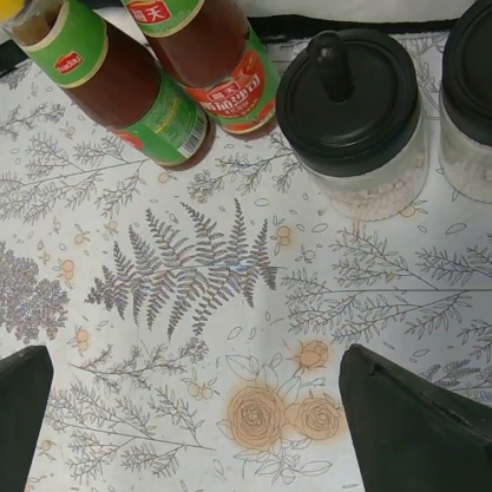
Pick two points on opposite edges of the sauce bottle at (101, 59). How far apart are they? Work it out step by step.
Physical size ~ 4.4 cm
Edge pixels: (69, 95), (124, 35)
Size in pixels = sqrt((124 - 69)**2 + (95 - 35)**2) = 81 px
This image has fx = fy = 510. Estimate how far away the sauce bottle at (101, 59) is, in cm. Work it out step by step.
Depth = focal length * physical size / size in pixels = 510 * 4.4 / 81 = 27.7 cm
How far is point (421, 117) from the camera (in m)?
0.23
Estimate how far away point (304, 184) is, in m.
0.34
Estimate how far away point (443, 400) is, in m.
0.10
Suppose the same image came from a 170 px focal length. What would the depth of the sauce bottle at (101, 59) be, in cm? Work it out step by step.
Depth = focal length * physical size / size in pixels = 170 * 4.4 / 81 = 9.2 cm
